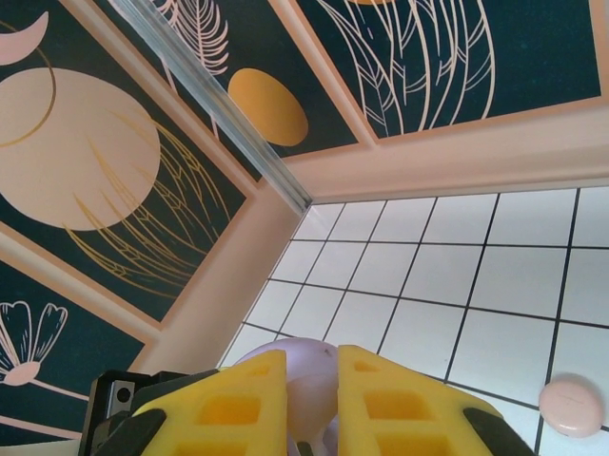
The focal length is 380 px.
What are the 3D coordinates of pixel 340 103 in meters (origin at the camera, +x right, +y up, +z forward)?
(0.060, 0.215, 0.624)

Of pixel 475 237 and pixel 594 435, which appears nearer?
pixel 594 435

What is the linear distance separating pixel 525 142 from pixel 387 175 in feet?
0.801

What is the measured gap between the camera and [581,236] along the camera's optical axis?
1.492 ft

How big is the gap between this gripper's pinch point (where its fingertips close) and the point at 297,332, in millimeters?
550

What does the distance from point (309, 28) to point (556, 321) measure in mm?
491

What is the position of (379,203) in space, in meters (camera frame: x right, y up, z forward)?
(0.143, 0.054, 0.717)

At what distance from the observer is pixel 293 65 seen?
1.981 ft

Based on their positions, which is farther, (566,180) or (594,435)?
(566,180)

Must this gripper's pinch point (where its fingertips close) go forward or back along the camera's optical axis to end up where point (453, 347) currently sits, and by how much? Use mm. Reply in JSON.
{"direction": "forward", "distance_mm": 367}

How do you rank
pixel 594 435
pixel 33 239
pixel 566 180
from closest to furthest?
pixel 594 435 → pixel 566 180 → pixel 33 239

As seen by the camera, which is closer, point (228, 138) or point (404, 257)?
point (404, 257)

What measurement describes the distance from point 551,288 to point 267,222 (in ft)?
1.854

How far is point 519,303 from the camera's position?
1.468 ft

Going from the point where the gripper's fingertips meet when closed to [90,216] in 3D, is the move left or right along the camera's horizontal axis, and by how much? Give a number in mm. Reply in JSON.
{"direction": "left", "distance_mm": 348}

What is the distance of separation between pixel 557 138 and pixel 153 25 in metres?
0.663

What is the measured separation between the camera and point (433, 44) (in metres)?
0.473

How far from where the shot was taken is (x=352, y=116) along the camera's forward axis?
24.98 inches

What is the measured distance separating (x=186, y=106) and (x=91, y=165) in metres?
0.208

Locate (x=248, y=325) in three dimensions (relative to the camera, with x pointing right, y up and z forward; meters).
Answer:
(-0.105, -0.177, 0.711)

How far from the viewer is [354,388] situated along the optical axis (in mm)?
70

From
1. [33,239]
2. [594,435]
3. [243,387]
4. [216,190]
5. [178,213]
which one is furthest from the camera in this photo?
[216,190]

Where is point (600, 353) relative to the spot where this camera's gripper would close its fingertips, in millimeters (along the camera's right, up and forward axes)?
(293, -87, 277)

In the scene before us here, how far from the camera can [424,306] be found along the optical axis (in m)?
0.520

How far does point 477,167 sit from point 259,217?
452mm

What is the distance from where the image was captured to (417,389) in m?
0.069

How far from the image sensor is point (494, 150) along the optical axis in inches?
21.95
